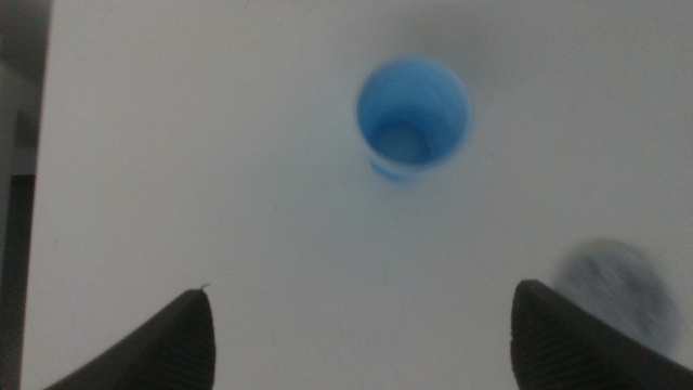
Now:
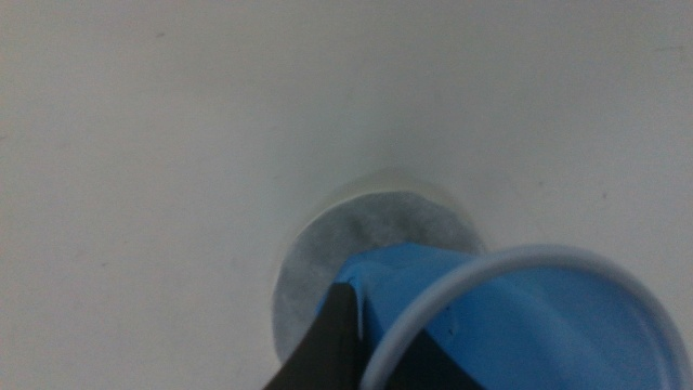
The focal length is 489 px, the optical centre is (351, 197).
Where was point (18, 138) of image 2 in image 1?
[427, 202]
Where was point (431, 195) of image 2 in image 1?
[642, 258]
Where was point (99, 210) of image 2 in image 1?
[461, 242]
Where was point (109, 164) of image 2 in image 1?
[468, 220]
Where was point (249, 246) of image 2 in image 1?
[536, 272]
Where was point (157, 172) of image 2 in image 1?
[491, 227]
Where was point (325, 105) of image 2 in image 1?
[581, 202]
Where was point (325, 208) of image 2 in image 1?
[579, 257]
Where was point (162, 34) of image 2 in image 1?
[499, 158]
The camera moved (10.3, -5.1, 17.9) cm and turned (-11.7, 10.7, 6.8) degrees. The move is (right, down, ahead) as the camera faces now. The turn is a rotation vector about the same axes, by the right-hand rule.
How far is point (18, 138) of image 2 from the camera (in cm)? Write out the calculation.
In image 1: (427, 202)
Lens distortion: small
Without the rotation = (427, 202) rotated by (11.7, -10.7, -6.8) degrees = (330, 98)
Shift in x = 330 - 18 = 312 px
Pixels from centre = 330 - 351 = -21 px
Depth = (focal length * move right - pixels from centre * move ahead) / shift = (489 * 10.3 - (-21) * 17.9) / 312 = (5036.7 - (-375.9)) / 312 = 5412.6 / 312 = 17.3 cm
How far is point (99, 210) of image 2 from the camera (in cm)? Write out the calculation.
In image 1: (461, 242)
Lens distortion: small
Without the rotation = (461, 242) rotated by (11.7, -10.7, -6.8) degrees = (367, 134)
Shift in x = 367 - 99 = 268 px
Pixels from centre = 367 - 351 = 16 px
Depth = (focal length * move right - pixels from centre * move ahead) / shift = (489 * 10.3 - 16 * 17.9) / 268 = (5036.7 - 286.4) / 268 = 4750.3 / 268 = 17.7 cm
